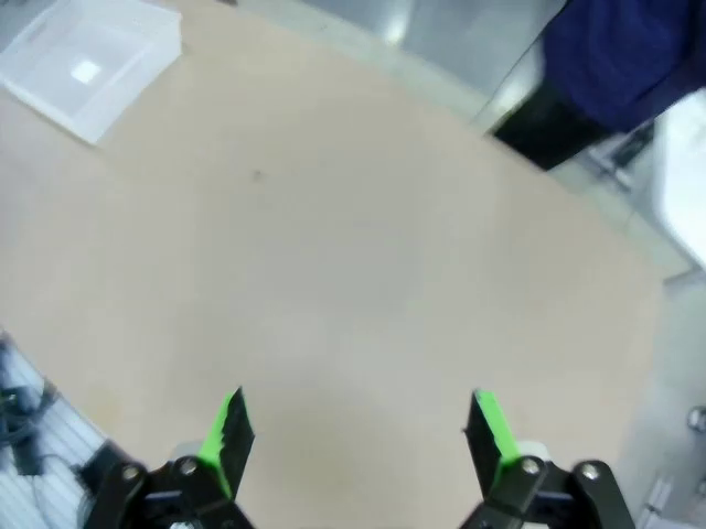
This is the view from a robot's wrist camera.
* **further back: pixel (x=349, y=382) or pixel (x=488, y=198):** Pixel (x=488, y=198).
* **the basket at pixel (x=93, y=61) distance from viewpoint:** 19 inches.
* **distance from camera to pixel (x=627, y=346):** 19 inches.
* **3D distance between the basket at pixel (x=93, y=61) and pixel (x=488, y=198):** 25 inches.
